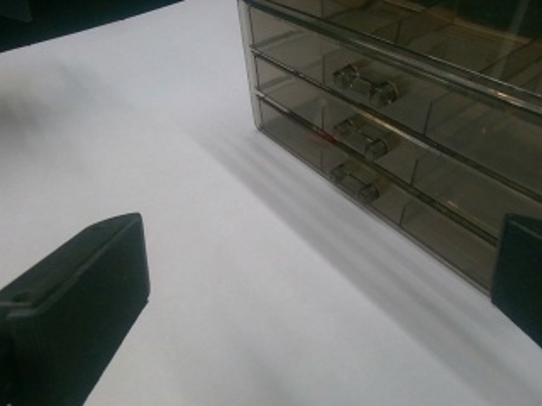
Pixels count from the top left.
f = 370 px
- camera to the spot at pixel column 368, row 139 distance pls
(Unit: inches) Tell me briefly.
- Looks like 8 inches.
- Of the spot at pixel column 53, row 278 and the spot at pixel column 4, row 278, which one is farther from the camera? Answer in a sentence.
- The spot at pixel column 4, row 278 is further.
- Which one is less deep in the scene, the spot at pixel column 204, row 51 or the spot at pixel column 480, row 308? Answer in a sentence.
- The spot at pixel column 480, row 308 is the nearer one.
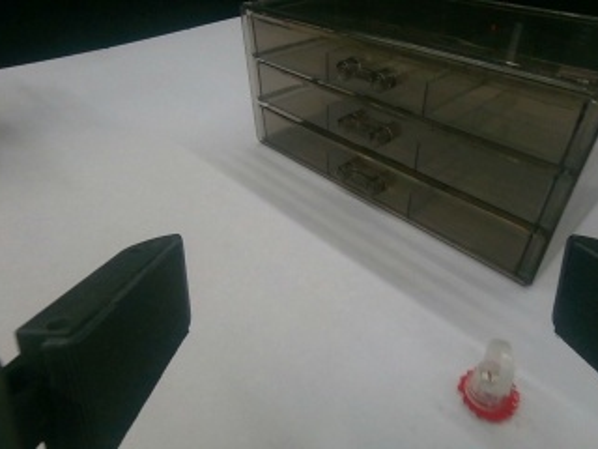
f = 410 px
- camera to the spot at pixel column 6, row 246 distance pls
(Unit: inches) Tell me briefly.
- Looks like 10 inches.
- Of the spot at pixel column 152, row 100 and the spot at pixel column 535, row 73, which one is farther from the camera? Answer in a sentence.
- The spot at pixel column 152, row 100 is further.
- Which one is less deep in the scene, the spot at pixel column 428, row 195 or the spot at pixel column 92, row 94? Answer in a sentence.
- The spot at pixel column 428, row 195 is the nearer one.
